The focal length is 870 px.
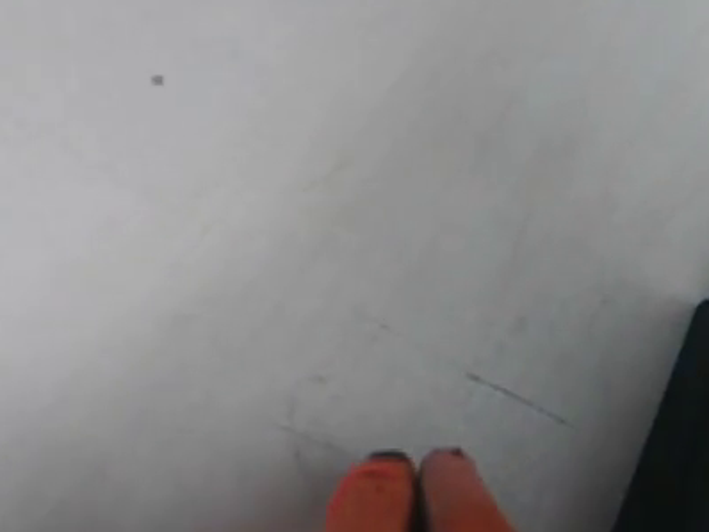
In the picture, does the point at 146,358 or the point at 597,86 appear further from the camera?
the point at 597,86

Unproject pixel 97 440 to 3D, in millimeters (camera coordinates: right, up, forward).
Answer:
(-36, -24, 125)

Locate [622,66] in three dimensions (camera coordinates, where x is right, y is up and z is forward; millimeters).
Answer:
(51, 38, 165)

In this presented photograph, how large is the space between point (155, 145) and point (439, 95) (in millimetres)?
49

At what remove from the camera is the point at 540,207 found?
0.152 meters

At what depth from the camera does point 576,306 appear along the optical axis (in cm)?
14.7

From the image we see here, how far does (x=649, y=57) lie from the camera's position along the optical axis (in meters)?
0.167

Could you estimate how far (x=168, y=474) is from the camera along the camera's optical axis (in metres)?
0.126

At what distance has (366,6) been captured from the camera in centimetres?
15.6

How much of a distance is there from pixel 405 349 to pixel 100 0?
7.4 centimetres

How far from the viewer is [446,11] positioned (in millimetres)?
159

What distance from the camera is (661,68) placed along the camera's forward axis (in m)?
0.166

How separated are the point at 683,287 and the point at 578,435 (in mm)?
35

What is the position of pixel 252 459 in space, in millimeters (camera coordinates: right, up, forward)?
(-15, -28, 129)

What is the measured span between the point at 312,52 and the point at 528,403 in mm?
69

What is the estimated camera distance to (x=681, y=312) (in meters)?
0.151

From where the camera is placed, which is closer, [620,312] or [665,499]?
[665,499]

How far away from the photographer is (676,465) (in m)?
0.130

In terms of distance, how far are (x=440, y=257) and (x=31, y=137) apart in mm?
66

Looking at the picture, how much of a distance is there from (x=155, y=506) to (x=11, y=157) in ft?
0.183
